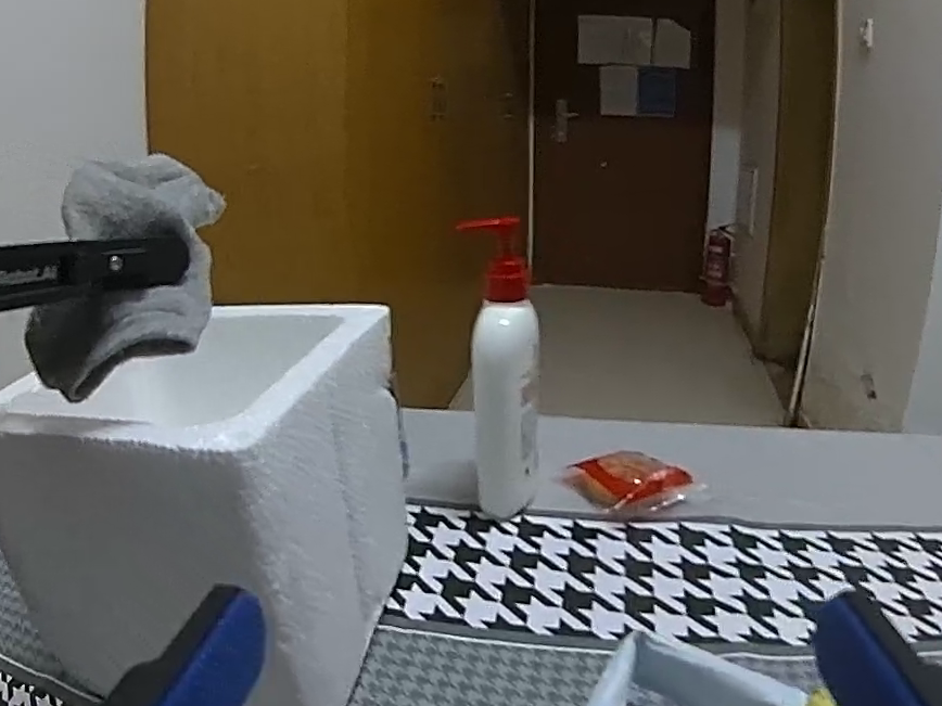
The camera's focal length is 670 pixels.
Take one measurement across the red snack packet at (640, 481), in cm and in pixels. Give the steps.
True span ≈ 9.9 cm
Opposite edges: (564, 481), (694, 481)
Span in pixels = 694 - 564 = 130 px
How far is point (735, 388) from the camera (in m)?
2.636
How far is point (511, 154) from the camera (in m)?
3.279
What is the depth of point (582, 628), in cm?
35.8
